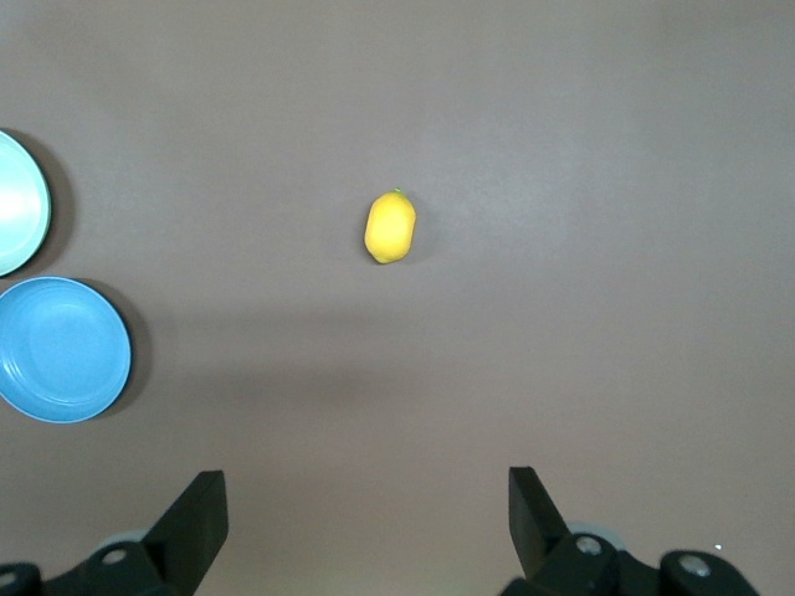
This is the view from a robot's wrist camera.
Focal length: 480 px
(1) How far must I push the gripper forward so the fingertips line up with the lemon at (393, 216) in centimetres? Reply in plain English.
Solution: Roughly 41.6 centimetres.
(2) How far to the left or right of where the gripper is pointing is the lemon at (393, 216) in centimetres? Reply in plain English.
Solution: 0.6 centimetres to the right.
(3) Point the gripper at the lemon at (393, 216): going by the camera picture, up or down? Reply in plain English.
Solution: It's up.
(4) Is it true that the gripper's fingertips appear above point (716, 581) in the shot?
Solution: Yes.
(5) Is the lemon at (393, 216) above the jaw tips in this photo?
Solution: Yes.
